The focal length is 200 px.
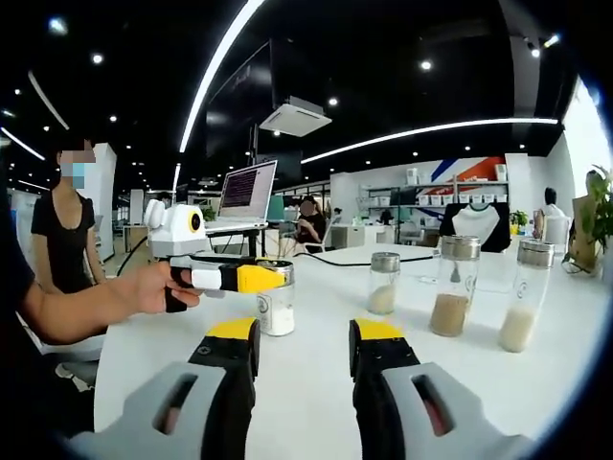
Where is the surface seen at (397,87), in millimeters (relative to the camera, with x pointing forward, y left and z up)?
(2341, -1461, 2233)

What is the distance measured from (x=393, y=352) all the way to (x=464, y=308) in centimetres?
18.9

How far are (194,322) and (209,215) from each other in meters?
2.98

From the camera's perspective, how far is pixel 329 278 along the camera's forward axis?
18.48 inches

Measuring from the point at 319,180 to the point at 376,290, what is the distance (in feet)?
19.05

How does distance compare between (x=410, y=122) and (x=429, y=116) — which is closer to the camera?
(x=429, y=116)

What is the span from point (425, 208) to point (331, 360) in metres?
5.18

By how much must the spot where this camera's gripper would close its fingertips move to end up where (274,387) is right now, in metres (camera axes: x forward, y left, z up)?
(0.004, 0.037, -0.077)

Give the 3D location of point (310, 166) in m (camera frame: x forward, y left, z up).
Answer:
(5.556, -0.173, 1.813)

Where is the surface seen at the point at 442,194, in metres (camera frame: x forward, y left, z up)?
(4.034, -3.324, 0.874)

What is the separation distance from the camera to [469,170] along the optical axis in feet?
11.42

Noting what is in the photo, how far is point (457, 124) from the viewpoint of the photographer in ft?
7.74

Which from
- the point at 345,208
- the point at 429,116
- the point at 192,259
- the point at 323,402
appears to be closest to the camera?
the point at 323,402

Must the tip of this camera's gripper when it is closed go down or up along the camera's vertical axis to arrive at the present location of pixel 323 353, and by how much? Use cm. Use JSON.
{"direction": "down", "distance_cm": 7.5}

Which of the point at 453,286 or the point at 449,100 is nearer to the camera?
the point at 453,286

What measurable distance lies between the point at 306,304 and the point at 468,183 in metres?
5.00

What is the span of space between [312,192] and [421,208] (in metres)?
3.11

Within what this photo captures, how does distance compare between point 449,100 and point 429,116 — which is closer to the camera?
point 449,100

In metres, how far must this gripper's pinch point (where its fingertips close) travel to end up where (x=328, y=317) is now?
0.16

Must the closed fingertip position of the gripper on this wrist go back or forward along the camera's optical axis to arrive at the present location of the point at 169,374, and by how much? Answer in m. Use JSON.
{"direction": "back", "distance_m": 0.084}

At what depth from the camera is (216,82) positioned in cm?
228.1

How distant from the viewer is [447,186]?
3.90m

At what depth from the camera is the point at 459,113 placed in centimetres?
249.1

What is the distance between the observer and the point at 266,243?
2226 mm

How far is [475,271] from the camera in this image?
16.7 cm

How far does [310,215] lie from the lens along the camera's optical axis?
2.62 meters

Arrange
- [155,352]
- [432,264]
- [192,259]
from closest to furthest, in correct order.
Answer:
[155,352]
[192,259]
[432,264]
